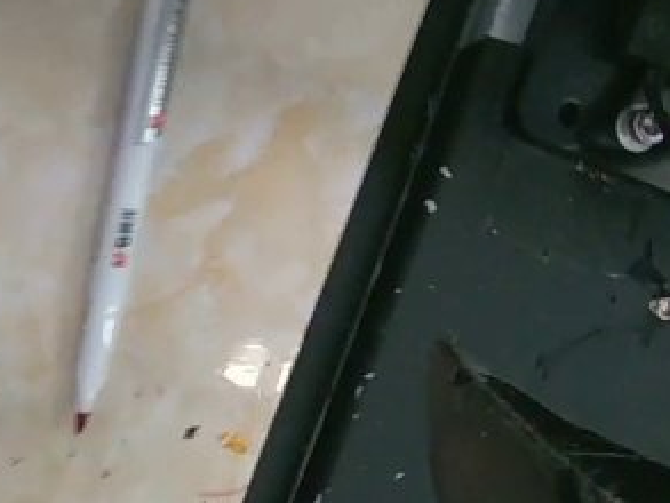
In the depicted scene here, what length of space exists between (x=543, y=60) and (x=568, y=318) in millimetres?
73

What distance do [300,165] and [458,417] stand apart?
4.89 inches

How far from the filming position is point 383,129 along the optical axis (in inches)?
9.99

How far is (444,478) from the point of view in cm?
13.9

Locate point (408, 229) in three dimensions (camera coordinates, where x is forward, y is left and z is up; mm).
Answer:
(256, -20, 6)

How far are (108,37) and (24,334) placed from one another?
8.1 centimetres

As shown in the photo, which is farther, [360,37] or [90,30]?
[360,37]

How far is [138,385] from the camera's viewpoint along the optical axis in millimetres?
237

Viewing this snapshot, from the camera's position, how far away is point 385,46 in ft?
0.818

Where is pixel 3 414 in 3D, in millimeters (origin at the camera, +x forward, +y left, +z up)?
(226, 87, -43)

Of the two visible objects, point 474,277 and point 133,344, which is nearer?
point 133,344

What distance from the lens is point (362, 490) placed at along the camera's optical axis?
25.6 centimetres

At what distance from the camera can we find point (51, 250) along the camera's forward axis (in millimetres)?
226

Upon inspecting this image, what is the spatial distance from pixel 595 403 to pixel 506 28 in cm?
11.1

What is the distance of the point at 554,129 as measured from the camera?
25.6cm

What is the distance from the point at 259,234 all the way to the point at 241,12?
2.33 inches

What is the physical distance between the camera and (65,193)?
0.740 feet

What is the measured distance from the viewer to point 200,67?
23.4cm

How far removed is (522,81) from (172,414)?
5.20 inches

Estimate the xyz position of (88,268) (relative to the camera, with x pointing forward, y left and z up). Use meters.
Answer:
(0.230, 0.065, -0.004)

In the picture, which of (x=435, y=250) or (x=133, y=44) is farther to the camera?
(x=435, y=250)
